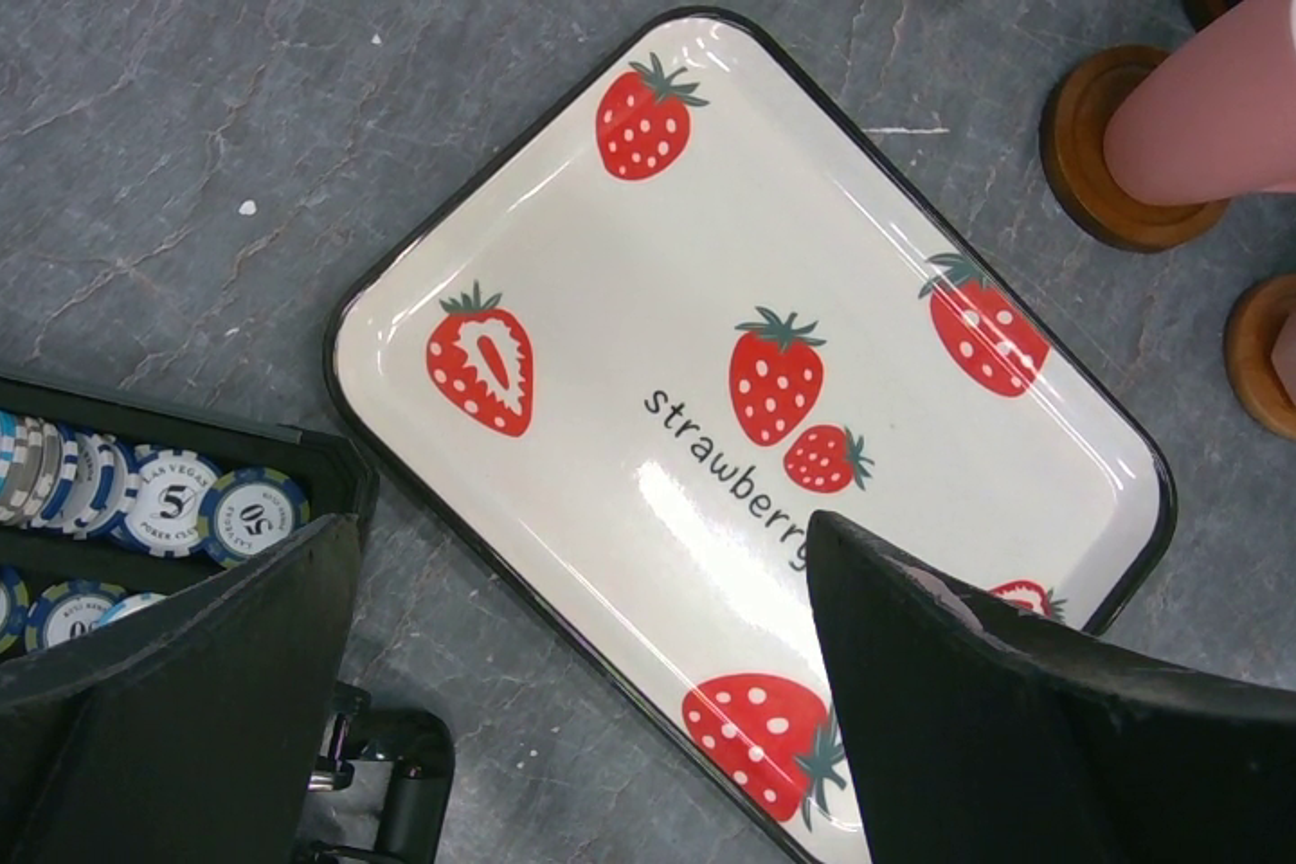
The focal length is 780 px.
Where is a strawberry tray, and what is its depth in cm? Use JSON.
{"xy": [684, 346], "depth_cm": 36.1}
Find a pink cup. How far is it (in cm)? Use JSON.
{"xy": [1224, 125], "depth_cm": 33.5}
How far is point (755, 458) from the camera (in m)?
0.361
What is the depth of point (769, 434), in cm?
36.3
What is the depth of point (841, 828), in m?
0.349
